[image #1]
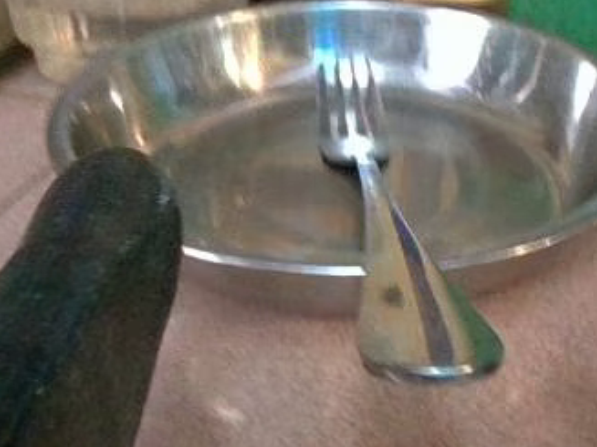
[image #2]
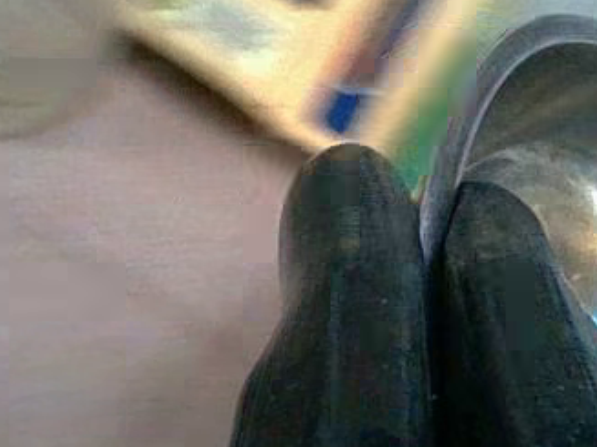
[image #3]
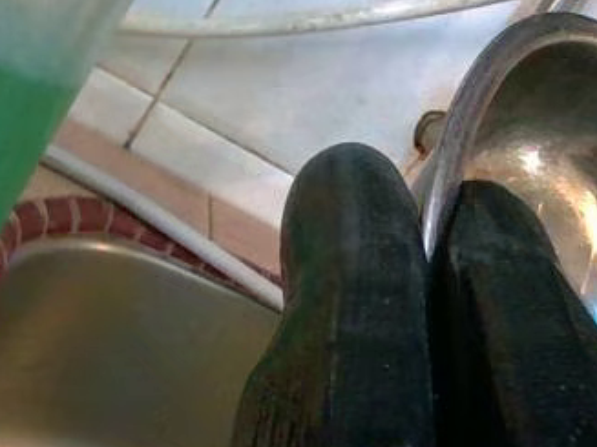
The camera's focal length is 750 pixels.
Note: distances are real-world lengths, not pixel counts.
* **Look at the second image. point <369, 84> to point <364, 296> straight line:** 0.196 meters
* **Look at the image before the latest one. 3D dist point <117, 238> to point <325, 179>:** 0.146 meters
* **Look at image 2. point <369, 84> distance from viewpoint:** 0.254 meters
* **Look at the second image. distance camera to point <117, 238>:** 0.222 meters
